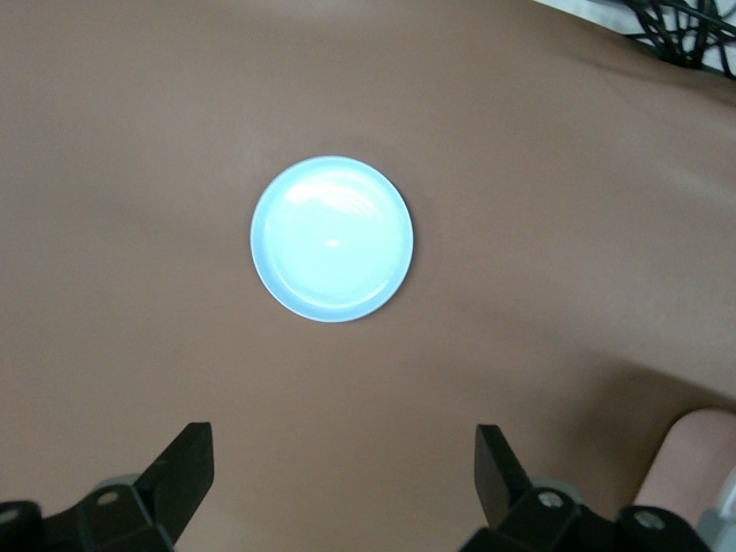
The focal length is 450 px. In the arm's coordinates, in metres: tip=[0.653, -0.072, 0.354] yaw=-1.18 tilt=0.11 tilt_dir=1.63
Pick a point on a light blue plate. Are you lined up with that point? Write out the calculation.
Light blue plate: at (330, 229)
Spot straight below the gripper: (394, 317)
Error right in the image ≈ -0.071 m
Error up in the image ≈ 0.103 m
Image right, in the arm's axes = (cos(yaw), sin(yaw)) = (cos(-1.18), sin(-1.18)) = (0.381, -0.925)
Image up, in the arm's axes = (-sin(yaw), cos(yaw)) = (0.925, 0.381)
Move = error right × image right + error up × image up = -0.071 × (0.381, -0.925) + 0.103 × (0.925, 0.381) = (0.068, 0.105) m
Target = tip + move = (0.653, -0.072) + (0.068, 0.105) = (0.721, 0.033) m
Distance to move = √(0.068² + 0.105²) = 0.125 m
Lined up (within 0.02 m)? 0.125 ≥ 0.02, so no
